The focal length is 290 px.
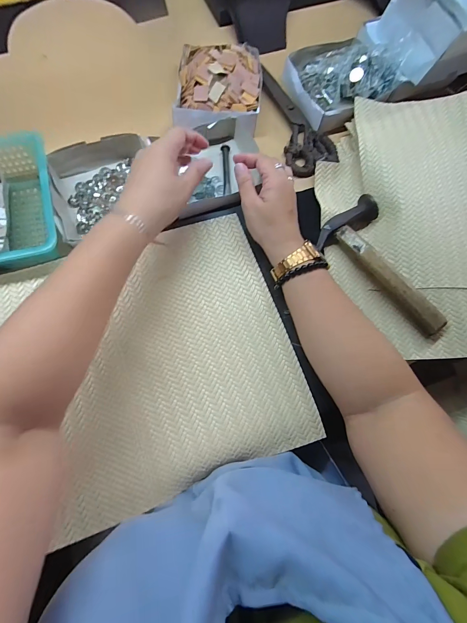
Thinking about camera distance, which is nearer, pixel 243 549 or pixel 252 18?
pixel 243 549

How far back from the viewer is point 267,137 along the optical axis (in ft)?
1.542

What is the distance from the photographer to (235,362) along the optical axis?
1.162ft

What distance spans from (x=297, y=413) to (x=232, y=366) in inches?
3.66

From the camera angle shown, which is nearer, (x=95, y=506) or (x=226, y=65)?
(x=95, y=506)

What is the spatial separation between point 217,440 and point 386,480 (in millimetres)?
167

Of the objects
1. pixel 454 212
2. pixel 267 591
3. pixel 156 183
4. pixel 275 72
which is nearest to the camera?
pixel 267 591

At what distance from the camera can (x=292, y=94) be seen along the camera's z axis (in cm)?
46.4

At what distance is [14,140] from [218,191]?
27.1 cm

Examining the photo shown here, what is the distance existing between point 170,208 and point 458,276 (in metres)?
0.368

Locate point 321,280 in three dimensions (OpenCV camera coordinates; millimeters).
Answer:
(101, -35, 334)

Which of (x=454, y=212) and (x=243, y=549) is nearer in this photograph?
(x=243, y=549)

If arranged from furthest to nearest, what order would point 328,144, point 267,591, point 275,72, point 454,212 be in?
point 275,72 > point 328,144 > point 454,212 > point 267,591

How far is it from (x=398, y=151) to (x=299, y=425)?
40.1 centimetres

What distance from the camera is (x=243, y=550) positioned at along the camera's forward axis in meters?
0.151

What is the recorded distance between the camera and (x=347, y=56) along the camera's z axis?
1.487ft

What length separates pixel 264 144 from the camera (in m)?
0.471

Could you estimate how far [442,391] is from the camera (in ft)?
1.571

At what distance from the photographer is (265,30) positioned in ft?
1.652

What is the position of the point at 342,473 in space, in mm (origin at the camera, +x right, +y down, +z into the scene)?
(134, 199, 359)

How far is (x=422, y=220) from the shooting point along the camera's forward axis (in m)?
0.391

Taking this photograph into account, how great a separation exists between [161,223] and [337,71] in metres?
0.397

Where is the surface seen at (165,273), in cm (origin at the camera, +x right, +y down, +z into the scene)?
(-8.8, -4.8, 37.4)
